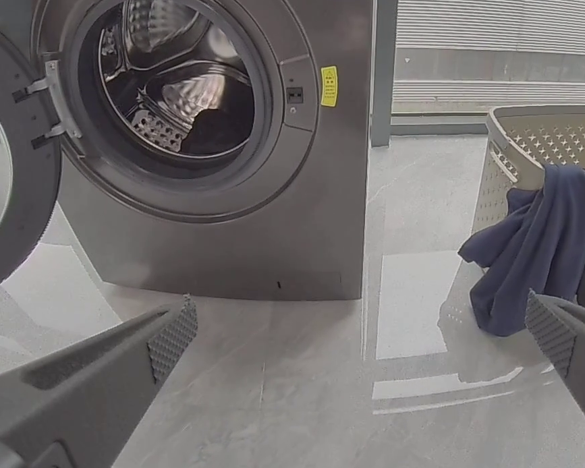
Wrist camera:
Which object, the drum at (180, 76) or the blue garment at (537, 251), has more distance to the camera? -> the drum
From the camera, how far is the grey washing machine at (220, 17)? -> approximately 36.8 centimetres
Estimate the distance from the camera to the beige laundry basket at (532, 129). -> approximately 63.8 centimetres
Estimate depth: point (160, 108). -> approximately 75.6 centimetres
If you stretched a string from the blue garment at (537, 251) straight to the beige laundry basket at (532, 129), how long would it be? -> approximately 32.2 centimetres
Please verify whether the lens is less than 300 centimetres from point (457, 133). -> yep
